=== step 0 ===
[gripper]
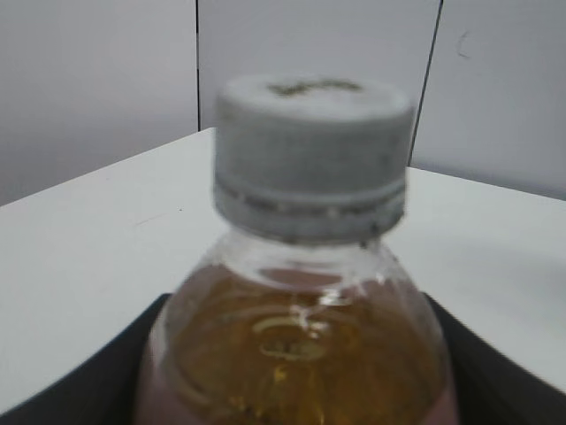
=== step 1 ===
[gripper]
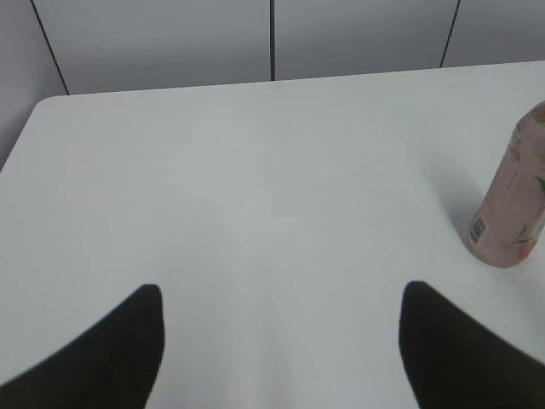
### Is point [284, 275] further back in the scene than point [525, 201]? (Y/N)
Y.

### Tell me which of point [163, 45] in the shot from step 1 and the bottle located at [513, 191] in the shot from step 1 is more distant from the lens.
Point [163, 45] in the shot from step 1 lies farther out.

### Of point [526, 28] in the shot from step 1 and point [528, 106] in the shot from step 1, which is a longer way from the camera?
Point [526, 28] in the shot from step 1, it's more distant.

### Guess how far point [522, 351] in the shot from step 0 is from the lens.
Maybe 30.3 centimeters.

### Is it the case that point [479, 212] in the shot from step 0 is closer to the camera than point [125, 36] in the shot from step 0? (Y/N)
Y.

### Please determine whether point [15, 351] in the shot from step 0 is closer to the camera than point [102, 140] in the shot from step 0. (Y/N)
Y.

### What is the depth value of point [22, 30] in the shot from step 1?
Its depth is about 65.4 centimeters.

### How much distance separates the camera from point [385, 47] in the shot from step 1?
Depth: 80.2 centimeters.

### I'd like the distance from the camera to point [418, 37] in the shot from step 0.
57.6 centimeters.

